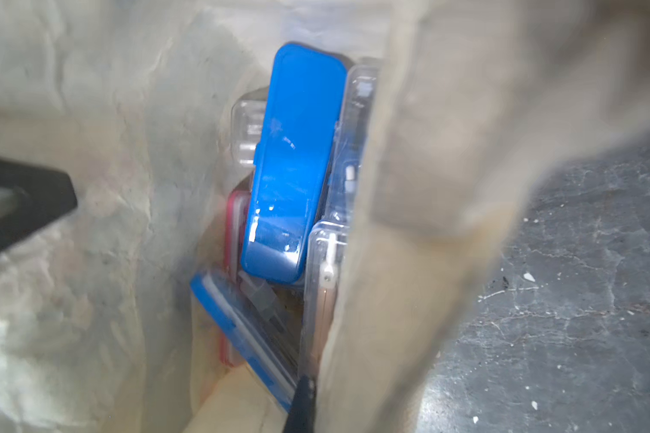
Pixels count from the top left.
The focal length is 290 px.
0.079 meters wide hole, the blue case seen at (307, 81) pass or not

Yes

How far from the camera would you say the blue case seen at (307, 81) is? Use a full sentence.

In this image, the depth of the blue case seen at (307, 81) is roughly 0.165 meters.

